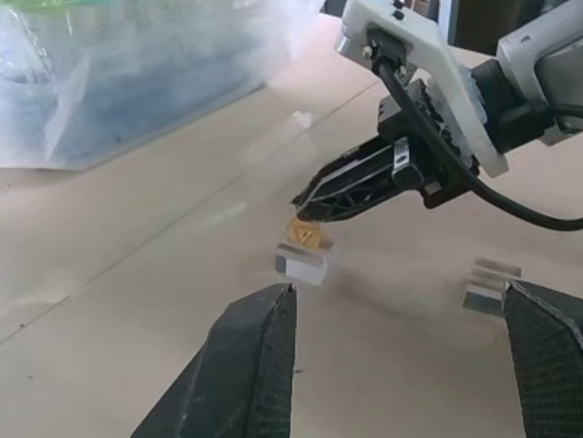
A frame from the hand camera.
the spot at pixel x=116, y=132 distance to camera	48.4 centimetres.
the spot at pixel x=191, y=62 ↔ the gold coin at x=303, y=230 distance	23.3 centimetres.
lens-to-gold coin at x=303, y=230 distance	36.1 centimetres.
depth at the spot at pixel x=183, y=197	42.8 centimetres.
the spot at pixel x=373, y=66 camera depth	27.9 centimetres.
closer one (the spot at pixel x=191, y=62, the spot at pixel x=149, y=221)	The spot at pixel x=149, y=221.
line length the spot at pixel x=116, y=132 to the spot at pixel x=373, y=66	26.9 centimetres.
